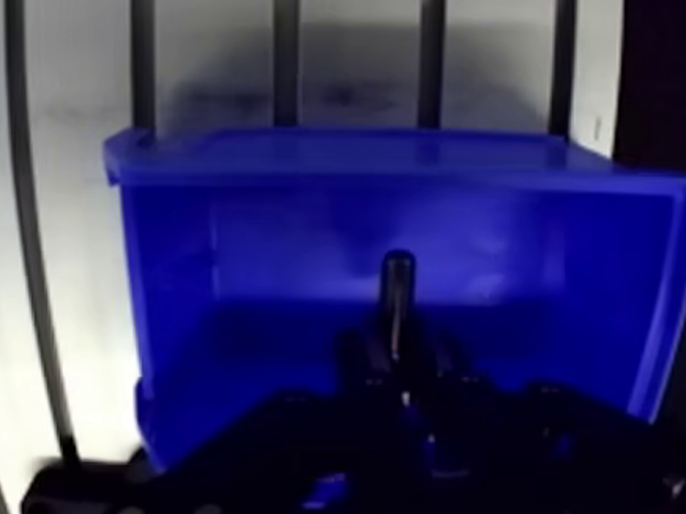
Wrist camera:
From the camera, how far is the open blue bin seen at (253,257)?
0.218 m
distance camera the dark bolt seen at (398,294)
0.169 m
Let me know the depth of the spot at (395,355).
0.159 m
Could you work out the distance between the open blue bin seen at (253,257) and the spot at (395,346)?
0.075 m
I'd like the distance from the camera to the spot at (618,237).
0.184 m
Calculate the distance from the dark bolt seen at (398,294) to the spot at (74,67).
0.136 m
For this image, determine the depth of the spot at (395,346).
0.165 m
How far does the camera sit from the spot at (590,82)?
0.206 m
